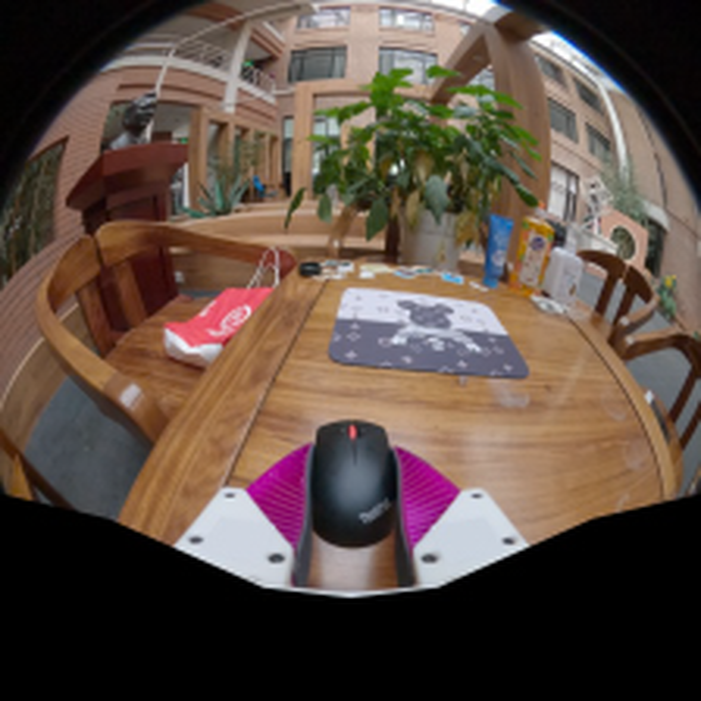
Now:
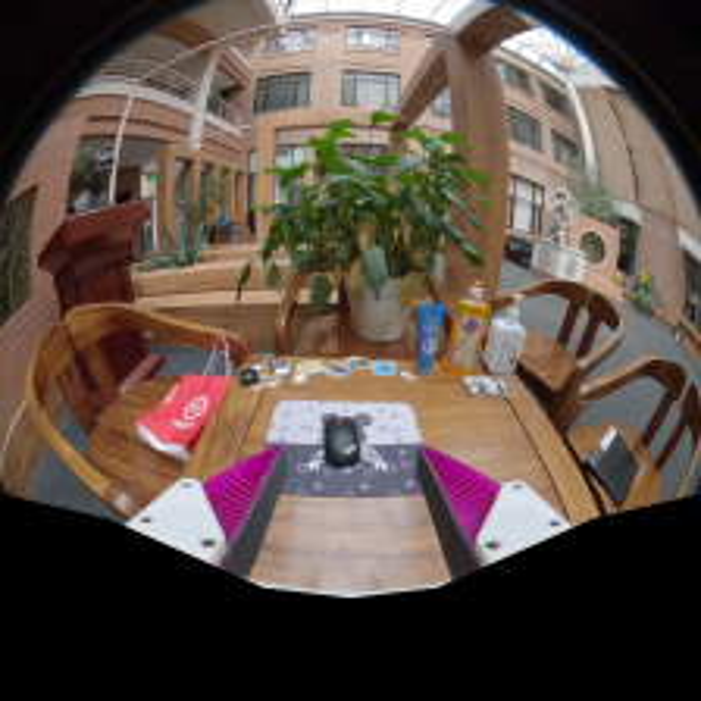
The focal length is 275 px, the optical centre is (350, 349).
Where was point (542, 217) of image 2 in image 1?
[577, 204]
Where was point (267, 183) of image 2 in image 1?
[305, 145]
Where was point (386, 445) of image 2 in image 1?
[474, 332]
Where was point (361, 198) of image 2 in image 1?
[419, 135]
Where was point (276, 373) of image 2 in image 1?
[340, 270]
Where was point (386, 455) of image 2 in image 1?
[477, 339]
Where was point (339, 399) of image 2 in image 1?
[413, 292]
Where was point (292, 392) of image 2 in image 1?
[360, 283]
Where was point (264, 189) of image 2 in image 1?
[301, 151]
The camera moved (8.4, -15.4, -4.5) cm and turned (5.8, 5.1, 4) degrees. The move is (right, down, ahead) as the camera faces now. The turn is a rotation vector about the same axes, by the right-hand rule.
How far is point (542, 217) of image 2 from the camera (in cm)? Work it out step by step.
In image 1: (577, 204)
Lens distortion: too large to triangulate
Depth: about 538.0 cm
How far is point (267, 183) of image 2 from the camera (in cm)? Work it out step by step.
In image 1: (305, 145)
Lens distortion: too large to triangulate
Depth: about 359.6 cm
